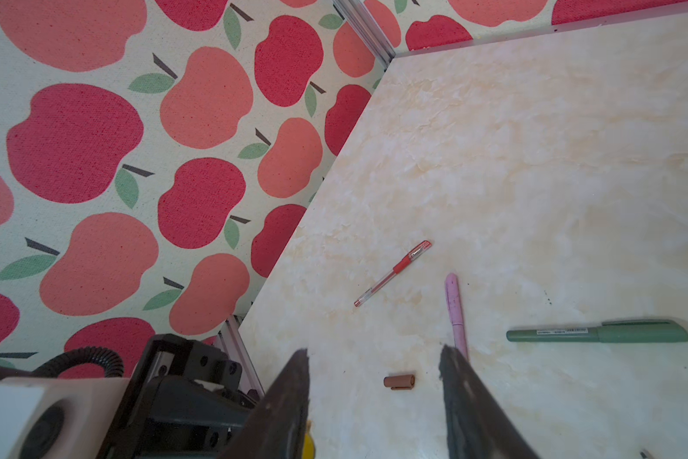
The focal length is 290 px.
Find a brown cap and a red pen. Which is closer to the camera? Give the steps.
Brown cap: pixel (397, 382), depth ≈ 36.0 cm
Red pen: pixel (423, 246), depth ≈ 42.6 cm
Comparison: 36.0 < 42.6
Answer: brown cap
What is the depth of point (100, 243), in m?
0.519
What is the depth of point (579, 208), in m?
0.324
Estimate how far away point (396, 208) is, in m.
0.502
